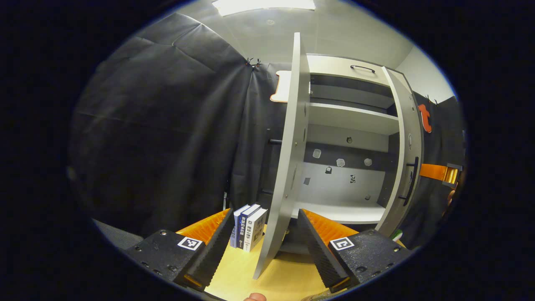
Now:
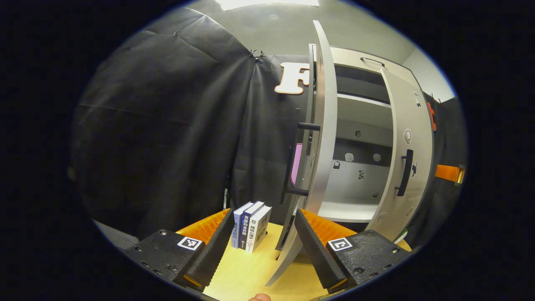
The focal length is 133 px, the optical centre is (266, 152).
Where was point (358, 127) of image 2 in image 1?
[349, 133]
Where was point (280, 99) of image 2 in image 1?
[276, 107]
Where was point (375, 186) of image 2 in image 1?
[367, 189]
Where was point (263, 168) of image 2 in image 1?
[259, 173]
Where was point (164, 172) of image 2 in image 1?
[168, 177]
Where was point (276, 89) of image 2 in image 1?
[271, 98]
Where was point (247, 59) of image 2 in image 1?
[244, 68]
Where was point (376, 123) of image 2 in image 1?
[368, 130]
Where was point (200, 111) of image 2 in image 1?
[200, 121]
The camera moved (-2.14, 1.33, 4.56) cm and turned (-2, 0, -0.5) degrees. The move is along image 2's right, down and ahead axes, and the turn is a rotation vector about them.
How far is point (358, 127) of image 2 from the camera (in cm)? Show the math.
Match in image 1: (349, 133)
Lens distortion: too large to triangulate
Estimated depth: about 52.8 cm
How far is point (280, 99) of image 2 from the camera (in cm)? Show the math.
Match in image 1: (276, 107)
Lens distortion: too large to triangulate
Estimated depth: about 72.7 cm
